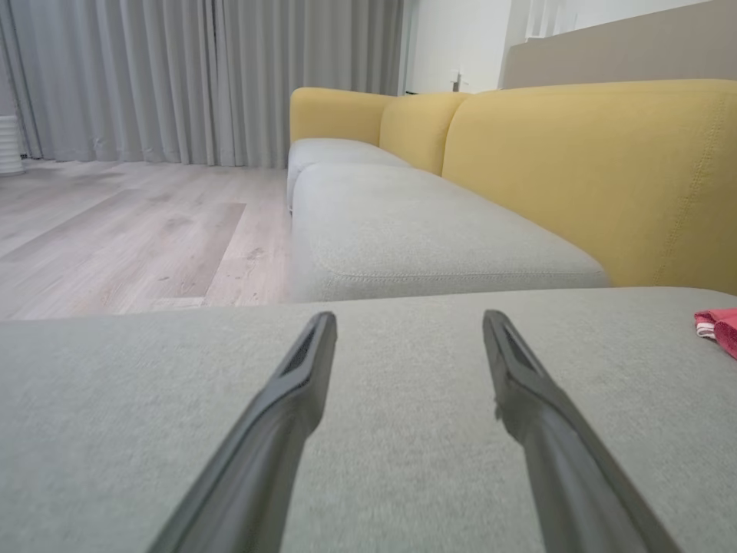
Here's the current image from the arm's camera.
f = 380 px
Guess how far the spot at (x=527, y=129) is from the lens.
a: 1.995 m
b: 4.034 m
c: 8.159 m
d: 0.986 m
d
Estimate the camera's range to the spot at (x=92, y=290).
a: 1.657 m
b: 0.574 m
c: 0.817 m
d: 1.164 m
d
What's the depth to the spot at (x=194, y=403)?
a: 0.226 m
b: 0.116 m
a
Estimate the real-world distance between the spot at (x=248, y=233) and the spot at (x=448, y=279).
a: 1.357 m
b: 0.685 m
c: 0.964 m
a
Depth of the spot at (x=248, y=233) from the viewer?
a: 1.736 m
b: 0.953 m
a
